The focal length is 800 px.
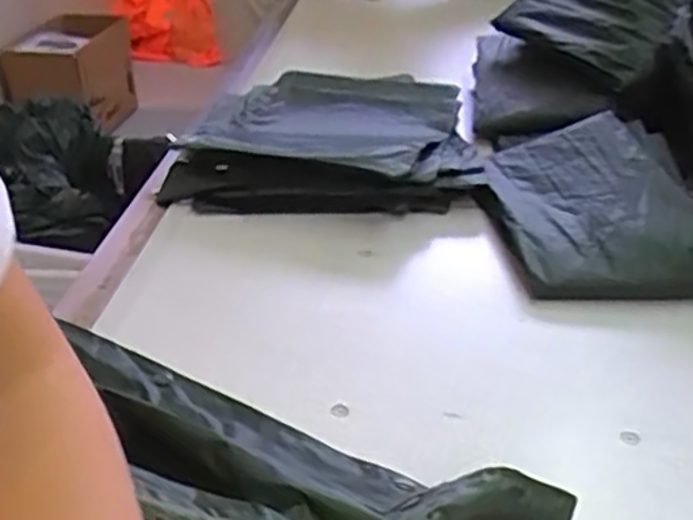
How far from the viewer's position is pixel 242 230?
897mm

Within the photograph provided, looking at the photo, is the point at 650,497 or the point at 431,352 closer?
the point at 650,497

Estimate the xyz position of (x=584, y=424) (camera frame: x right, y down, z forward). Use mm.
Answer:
(181, 125, 617)

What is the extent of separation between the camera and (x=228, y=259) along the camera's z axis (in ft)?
2.791

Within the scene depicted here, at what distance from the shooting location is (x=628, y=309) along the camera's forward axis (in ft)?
2.445

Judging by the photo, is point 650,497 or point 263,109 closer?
point 650,497

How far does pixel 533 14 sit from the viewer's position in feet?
3.911

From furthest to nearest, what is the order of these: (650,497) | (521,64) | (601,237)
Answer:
(521,64)
(601,237)
(650,497)

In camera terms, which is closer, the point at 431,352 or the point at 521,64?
the point at 431,352

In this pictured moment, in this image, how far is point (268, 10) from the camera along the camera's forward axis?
181.3cm

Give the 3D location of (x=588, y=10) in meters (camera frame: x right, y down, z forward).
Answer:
(0.336, -0.348, 1.128)

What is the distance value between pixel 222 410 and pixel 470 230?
0.375 meters

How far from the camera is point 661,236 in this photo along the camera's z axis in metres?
0.785

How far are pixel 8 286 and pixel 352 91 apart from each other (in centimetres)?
87.7

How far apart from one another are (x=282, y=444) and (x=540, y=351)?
25.1 cm

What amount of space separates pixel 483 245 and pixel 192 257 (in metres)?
0.312

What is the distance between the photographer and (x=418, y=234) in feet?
2.863

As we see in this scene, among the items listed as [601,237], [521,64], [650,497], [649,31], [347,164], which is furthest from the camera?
[521,64]

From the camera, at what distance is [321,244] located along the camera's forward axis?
870mm

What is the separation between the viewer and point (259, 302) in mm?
790

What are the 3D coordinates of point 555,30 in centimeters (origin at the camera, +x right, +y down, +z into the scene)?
(28.7, -31.6, 111.2)

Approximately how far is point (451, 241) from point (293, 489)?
43.9cm

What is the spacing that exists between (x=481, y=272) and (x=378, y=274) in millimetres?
104
